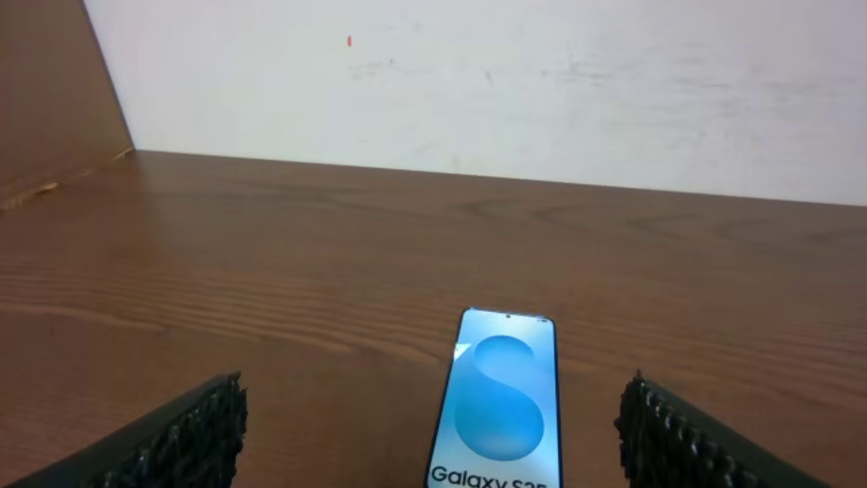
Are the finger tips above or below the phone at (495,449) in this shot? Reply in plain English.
The finger tips appear above the phone at (495,449) in the shot.
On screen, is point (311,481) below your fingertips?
Yes.
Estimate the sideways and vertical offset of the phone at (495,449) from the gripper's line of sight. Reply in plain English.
You point straight at the phone after moving 3.4 cm to the right and 14.8 cm down.
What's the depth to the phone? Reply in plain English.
From the lens, the phone is about 25.6 cm away.
